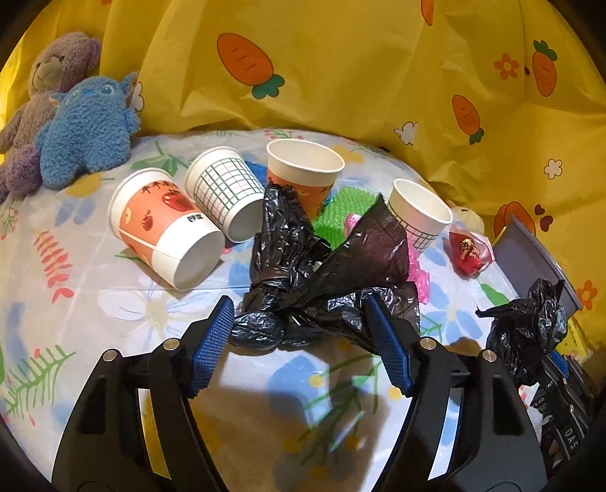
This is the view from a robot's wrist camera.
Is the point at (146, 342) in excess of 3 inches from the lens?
Yes.
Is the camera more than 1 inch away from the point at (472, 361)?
Yes.
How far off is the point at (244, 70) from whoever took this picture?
~13.3 inches.
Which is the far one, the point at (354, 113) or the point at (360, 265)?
The point at (354, 113).
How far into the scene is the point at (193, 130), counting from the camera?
~14.0 inches.
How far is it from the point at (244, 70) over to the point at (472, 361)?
~19.4 inches.
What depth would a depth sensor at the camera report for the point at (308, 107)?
~15.7 inches.
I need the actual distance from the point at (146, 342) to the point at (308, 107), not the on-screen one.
~17.7 inches.
